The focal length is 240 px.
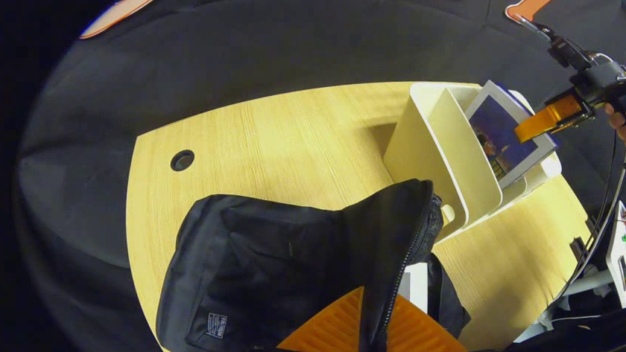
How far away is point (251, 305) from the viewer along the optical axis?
0.284 meters

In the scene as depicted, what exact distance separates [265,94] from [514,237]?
0.719 meters

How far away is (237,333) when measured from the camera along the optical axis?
249mm

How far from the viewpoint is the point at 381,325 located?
83mm

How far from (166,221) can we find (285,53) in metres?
0.456

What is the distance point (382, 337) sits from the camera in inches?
2.93

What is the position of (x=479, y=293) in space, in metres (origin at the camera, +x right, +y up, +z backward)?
(0.294, -0.245, -0.305)

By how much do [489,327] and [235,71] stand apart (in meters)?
0.795

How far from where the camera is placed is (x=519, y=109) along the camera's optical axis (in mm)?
242

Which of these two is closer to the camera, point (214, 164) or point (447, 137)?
point (447, 137)

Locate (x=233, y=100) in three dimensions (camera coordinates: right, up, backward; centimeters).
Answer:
(-21.1, 21.9, -56.2)

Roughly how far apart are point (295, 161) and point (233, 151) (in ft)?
0.462

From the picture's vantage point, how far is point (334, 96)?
1.961ft

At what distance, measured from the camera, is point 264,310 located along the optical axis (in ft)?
0.915

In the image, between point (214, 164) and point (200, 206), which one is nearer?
point (200, 206)

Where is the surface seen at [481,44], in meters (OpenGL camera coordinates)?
(0.425, 0.448, -0.448)

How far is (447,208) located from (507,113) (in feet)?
0.660

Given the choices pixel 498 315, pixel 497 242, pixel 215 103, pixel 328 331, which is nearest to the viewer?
pixel 328 331

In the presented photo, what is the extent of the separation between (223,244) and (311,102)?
0.428 meters

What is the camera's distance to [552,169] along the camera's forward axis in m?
0.329

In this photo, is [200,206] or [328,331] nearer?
[328,331]

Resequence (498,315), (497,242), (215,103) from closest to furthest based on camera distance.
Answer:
(498,315)
(497,242)
(215,103)

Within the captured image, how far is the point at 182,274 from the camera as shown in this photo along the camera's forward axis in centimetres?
28.4
